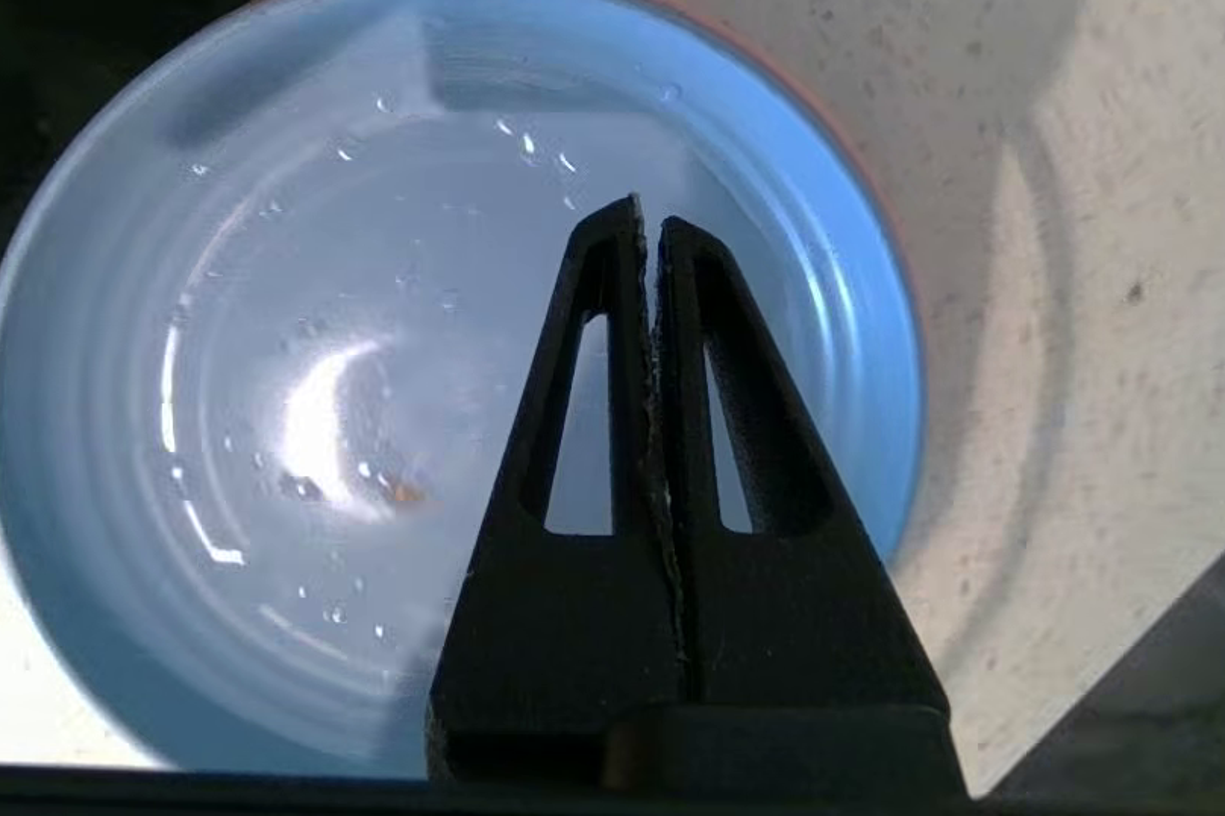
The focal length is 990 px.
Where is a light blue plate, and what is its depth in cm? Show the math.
Position in the image: (275, 282)
Endpoints: (4, 546), (839, 152)
Apparent size = √((839 − 4)² + (546 − 152)²) = 923 px
Physical size ≈ 19.0 cm
Distance = focal length × physical size ÷ apparent size = 990 × 19.0 ÷ 923 = 20.4 cm
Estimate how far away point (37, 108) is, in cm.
21.1
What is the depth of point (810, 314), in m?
0.224
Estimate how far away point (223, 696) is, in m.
0.233
